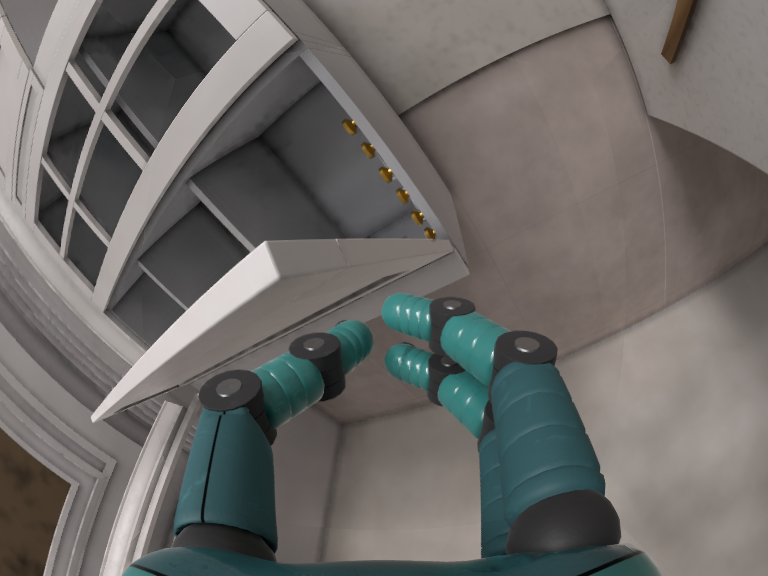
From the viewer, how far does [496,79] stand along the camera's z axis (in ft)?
1.808

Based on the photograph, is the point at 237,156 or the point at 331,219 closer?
the point at 237,156

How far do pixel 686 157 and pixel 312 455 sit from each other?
194.3cm

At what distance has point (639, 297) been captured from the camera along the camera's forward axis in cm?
88.9

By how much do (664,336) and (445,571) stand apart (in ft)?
4.525

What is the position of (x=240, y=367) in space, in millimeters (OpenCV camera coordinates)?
(-380, 211, 739)

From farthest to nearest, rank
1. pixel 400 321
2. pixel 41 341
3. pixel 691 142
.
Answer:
1. pixel 41 341
2. pixel 691 142
3. pixel 400 321

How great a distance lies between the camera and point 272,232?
0.588m

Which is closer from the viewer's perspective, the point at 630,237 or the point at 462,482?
the point at 630,237

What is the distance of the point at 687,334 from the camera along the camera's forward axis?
772 mm

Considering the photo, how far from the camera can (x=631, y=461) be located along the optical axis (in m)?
0.669

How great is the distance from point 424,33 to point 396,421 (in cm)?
153.7

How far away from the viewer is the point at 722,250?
69.0cm

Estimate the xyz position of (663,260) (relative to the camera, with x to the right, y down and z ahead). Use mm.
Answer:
(994, -98, 775)

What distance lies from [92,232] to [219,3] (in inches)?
36.02

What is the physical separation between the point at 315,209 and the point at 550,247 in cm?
67.5

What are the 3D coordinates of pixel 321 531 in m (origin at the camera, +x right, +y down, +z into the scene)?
(-0.302, 1.177, 1.144)

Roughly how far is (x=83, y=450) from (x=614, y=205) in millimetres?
1817

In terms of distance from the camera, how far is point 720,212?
605 mm

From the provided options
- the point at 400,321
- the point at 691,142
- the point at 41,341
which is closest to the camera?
the point at 400,321

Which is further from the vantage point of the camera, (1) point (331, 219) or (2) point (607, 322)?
(2) point (607, 322)

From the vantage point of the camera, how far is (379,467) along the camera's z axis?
50.93 inches

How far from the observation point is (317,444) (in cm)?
142.1
